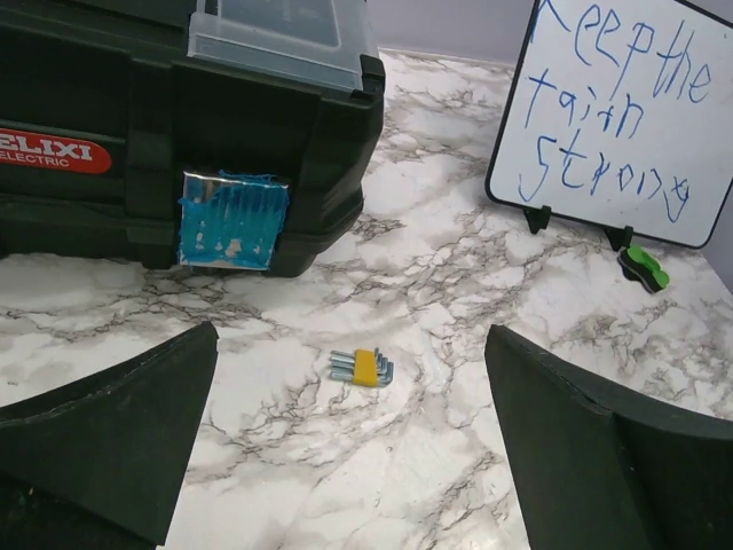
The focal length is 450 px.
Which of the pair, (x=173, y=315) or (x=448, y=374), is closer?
(x=173, y=315)

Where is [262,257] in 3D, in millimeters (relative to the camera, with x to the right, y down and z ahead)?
(-80, -17, 337)

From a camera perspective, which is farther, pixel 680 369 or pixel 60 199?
pixel 680 369

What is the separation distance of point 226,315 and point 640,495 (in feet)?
1.201

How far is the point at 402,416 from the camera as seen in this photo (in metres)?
0.405

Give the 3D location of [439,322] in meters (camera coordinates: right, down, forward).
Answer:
(0.073, 0.044, 0.472)

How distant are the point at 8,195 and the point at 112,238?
7.8 cm

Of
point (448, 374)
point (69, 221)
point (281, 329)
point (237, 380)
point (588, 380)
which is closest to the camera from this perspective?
point (588, 380)

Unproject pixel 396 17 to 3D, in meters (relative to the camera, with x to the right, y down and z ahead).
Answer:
(0.042, -0.402, 0.681)

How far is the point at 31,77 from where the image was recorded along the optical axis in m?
0.223

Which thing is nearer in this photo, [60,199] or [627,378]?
[60,199]

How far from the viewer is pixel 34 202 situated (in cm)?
27.5

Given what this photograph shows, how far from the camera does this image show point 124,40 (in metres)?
0.226

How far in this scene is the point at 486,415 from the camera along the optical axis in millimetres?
436

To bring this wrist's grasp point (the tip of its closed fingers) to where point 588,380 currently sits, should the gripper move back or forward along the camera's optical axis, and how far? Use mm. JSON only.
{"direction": "back", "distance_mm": 49}

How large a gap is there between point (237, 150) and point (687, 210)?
0.683 m

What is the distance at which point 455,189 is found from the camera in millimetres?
592

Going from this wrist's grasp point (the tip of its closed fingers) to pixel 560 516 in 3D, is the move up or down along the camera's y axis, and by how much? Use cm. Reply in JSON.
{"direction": "down", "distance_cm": 2.9}

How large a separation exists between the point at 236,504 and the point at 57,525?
0.281 m

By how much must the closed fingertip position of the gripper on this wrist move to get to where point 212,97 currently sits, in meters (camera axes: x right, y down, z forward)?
(-0.081, -0.121, 0.100)

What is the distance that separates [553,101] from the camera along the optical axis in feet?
1.821

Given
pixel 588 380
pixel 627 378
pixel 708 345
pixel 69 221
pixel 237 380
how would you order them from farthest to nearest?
pixel 708 345, pixel 627 378, pixel 237 380, pixel 69 221, pixel 588 380

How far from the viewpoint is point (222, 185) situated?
0.919 ft

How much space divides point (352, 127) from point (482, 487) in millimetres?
324

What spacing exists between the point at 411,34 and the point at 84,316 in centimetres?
63.2

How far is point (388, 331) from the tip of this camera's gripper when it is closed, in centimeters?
29.8

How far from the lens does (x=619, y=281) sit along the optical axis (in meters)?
0.622
